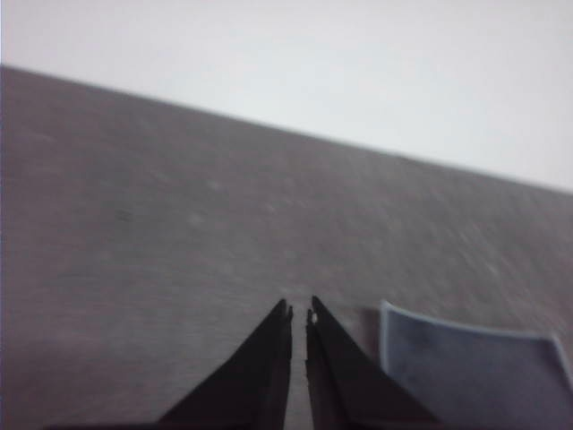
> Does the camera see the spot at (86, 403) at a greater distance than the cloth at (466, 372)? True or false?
false
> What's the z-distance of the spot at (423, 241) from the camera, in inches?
Estimated at 23.8 in.
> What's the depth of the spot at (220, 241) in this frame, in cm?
47.8 cm from the camera.
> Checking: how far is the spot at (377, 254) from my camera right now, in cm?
Roughly 54.9 cm.
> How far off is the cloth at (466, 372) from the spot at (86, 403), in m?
Around 0.368 m.
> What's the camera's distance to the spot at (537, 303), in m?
That's 0.579 m.
